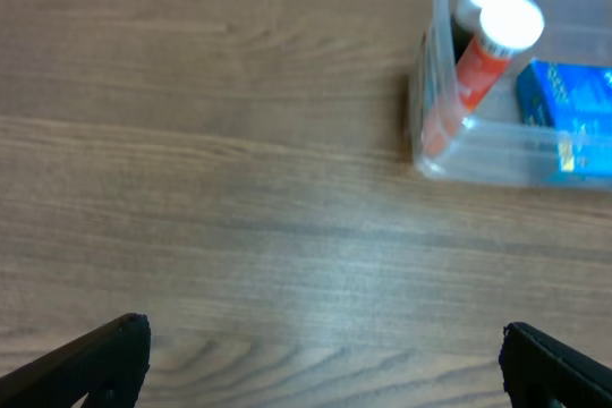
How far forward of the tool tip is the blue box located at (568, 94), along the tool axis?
About 0.262 meters
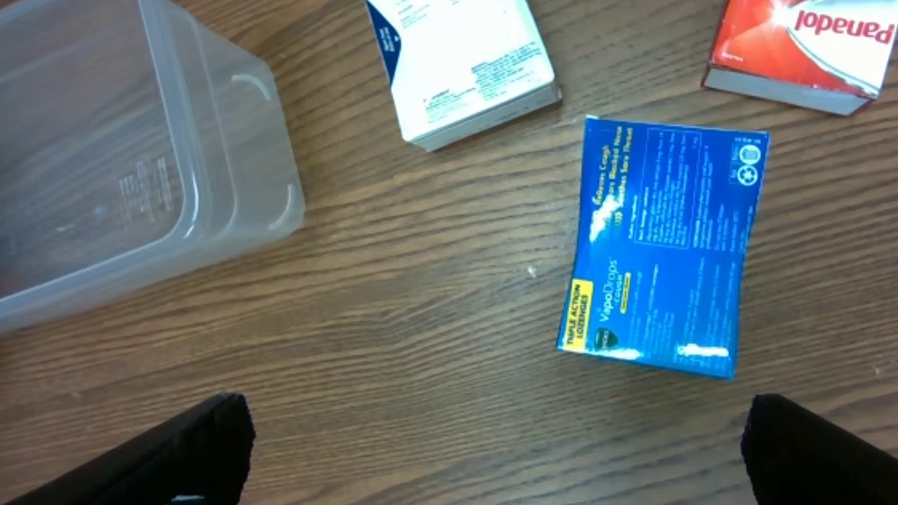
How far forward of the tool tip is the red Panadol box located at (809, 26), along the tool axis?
About 0.170 meters
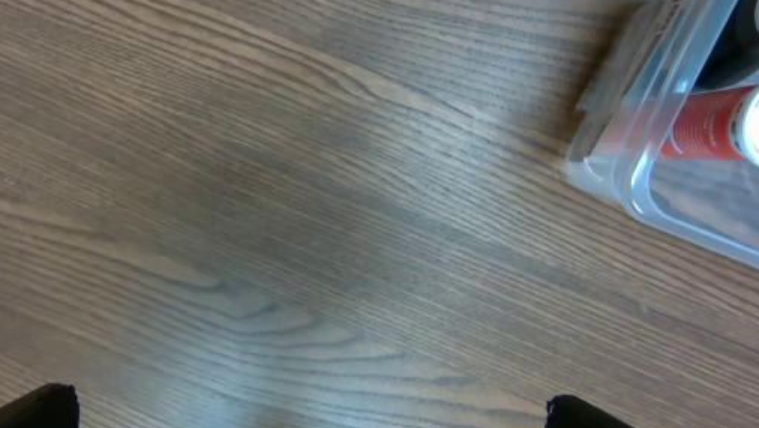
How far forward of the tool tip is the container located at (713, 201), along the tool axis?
About 0.207 meters
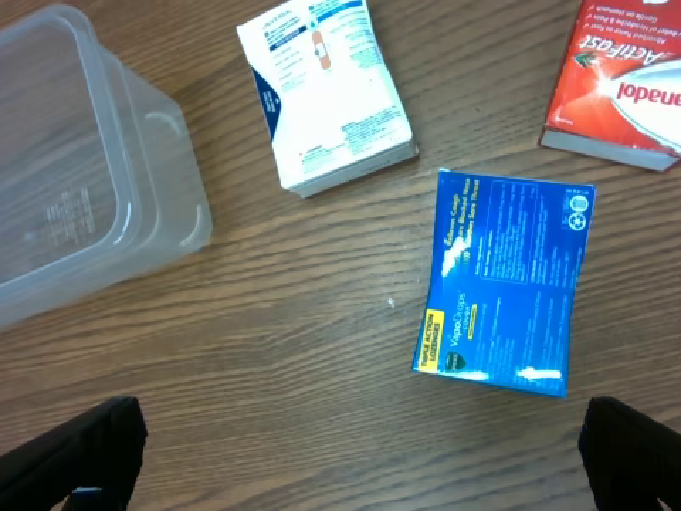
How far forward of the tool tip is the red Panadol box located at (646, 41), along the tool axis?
About 0.187 meters
